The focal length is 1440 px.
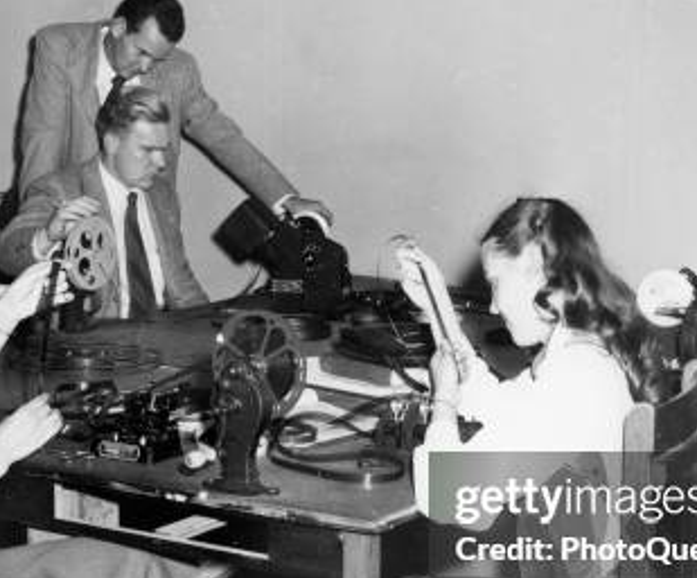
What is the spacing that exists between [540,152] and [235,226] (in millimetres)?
1152

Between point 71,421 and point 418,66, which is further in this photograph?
point 418,66

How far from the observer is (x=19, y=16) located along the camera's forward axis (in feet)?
18.8

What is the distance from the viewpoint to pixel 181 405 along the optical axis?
2734mm

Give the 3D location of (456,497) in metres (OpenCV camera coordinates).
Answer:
(0.18, 0.34, 2.35)

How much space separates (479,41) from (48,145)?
1480 millimetres

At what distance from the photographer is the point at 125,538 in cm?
264

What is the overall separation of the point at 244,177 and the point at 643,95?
4.60ft

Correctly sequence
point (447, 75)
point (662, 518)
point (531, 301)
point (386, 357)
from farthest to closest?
1. point (447, 75)
2. point (386, 357)
3. point (531, 301)
4. point (662, 518)

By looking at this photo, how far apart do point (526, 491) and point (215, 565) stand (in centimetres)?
86

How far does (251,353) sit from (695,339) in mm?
1058

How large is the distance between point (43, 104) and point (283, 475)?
8.95 ft

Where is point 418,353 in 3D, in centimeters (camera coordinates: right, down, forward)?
(16, 15, 330)

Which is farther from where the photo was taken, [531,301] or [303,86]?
[303,86]

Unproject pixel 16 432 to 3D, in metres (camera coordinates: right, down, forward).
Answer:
(-0.54, 0.23, 2.33)

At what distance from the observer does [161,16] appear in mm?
4604

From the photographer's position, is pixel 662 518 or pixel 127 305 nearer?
pixel 662 518

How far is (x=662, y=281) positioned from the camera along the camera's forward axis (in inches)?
153

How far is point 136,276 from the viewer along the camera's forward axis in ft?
14.0

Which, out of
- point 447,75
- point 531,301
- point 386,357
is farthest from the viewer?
point 447,75

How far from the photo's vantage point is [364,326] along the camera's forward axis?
11.9 ft

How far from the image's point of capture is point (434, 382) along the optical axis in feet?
8.75

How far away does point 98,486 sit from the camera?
98.2 inches
